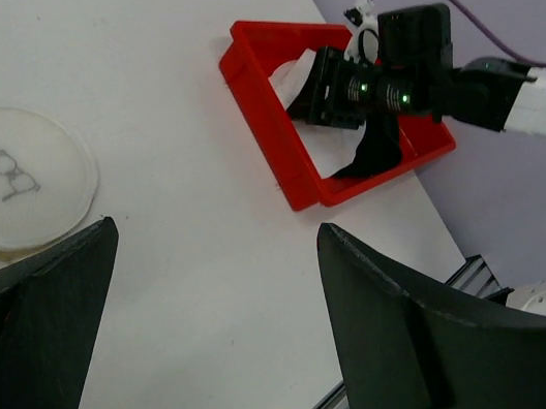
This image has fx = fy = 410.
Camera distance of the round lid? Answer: 39.0 centimeters
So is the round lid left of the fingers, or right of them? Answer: left
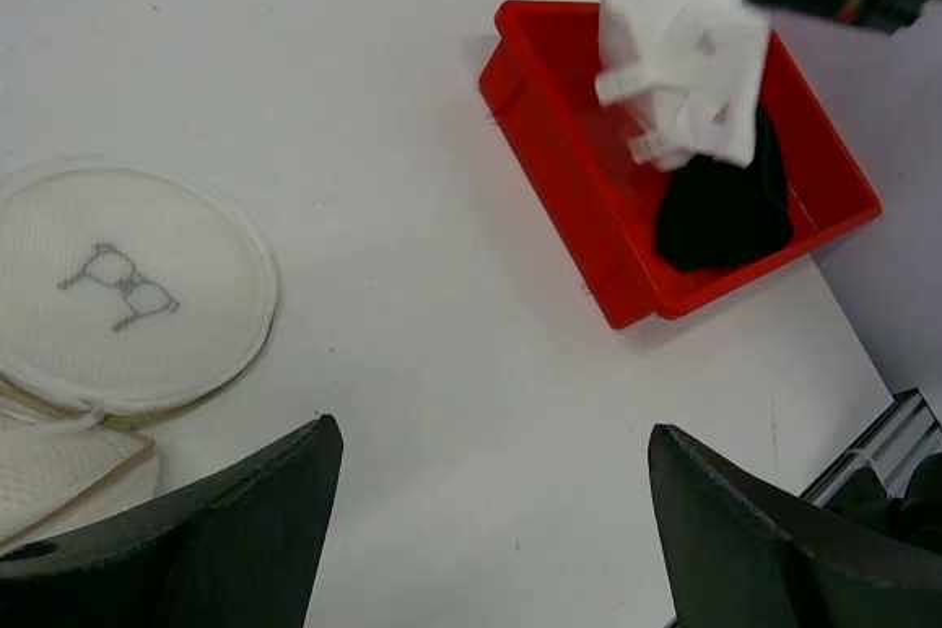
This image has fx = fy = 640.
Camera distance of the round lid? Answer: 36.6 centimeters
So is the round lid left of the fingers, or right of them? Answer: left
